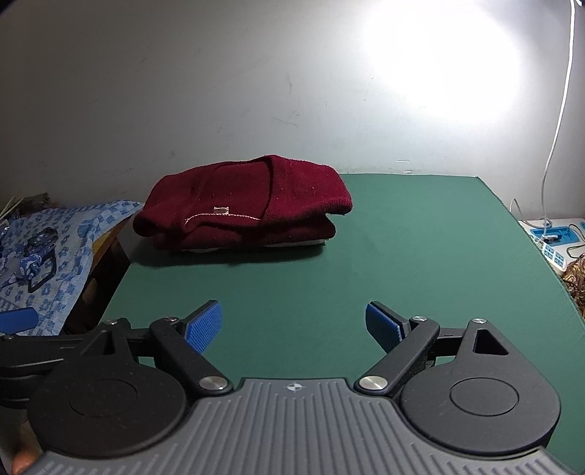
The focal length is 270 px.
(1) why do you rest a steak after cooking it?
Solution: Resting helps the meat hold on to its juices when you cut it.
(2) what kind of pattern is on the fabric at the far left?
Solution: blue and white print
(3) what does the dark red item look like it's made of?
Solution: It looks like soft fabric.
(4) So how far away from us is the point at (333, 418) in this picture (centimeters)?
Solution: That's 4.7 cm.
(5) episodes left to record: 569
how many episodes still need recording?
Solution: 569 episodes
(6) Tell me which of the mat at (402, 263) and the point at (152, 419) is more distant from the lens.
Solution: The mat at (402, 263) is further.
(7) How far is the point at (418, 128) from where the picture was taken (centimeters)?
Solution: Around 56.8 cm.
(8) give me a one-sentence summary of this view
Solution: A folded dark maroon cloth sits toward the back of a green work surface against a pale wall, with black gripper parts with blue pads in the foreground.
